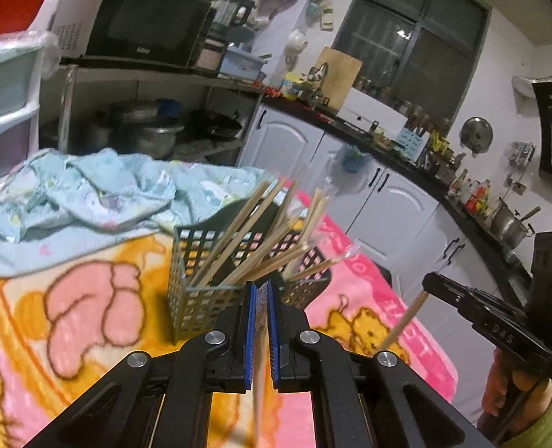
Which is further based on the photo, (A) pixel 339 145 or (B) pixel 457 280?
(A) pixel 339 145

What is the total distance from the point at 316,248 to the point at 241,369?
25.5 cm

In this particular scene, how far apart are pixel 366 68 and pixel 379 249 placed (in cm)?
146.4

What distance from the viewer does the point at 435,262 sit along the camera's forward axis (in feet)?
3.538

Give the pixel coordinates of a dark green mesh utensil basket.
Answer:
(199,297)

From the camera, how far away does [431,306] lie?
931 millimetres

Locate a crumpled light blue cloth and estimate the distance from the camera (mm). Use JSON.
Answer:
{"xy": [97, 193], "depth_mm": 350}

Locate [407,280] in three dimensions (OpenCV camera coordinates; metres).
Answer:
(0.788, 0.325, 1.304)

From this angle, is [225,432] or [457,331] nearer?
[225,432]

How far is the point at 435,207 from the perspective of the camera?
50.90 inches

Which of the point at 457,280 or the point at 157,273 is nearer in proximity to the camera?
the point at 157,273

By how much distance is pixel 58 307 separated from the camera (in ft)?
0.657

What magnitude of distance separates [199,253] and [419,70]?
7.210 ft

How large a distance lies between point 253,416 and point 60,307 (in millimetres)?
261

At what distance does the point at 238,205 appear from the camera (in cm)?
25.8

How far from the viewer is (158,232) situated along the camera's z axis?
381 millimetres

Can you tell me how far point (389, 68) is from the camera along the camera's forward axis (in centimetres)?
160.6

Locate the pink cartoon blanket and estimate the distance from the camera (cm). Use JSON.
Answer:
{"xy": [89, 321], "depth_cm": 21.2}

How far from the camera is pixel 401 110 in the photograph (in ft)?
5.329

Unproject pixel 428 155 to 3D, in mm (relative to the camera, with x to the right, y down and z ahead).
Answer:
(1181, -529, 1595)
